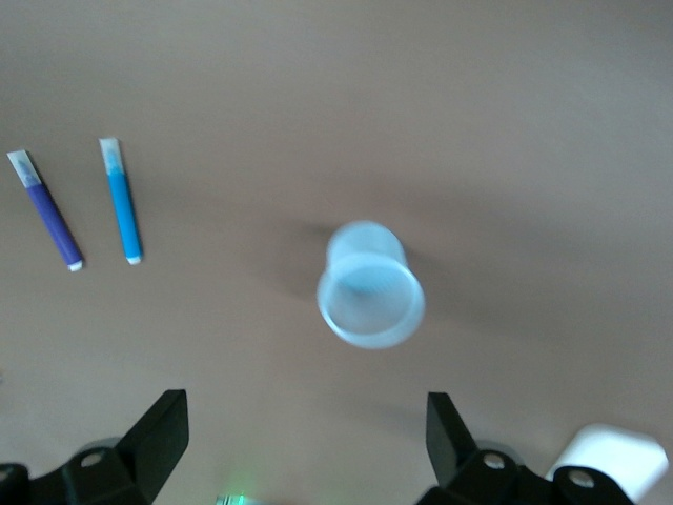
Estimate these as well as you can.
If a wipe transition reveals the image starting from the right edge, is the gripper revealed after or before the blue cup?
after
If you push the blue cup sideways from its right side, as seen from the camera, does it move away from the gripper or toward the gripper?
toward the gripper
